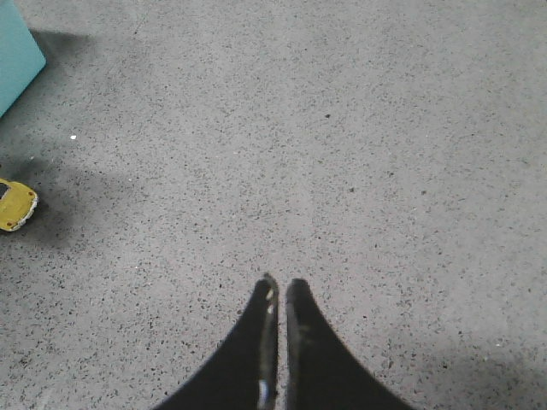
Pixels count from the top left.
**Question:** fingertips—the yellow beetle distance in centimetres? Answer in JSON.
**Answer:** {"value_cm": 35.4}

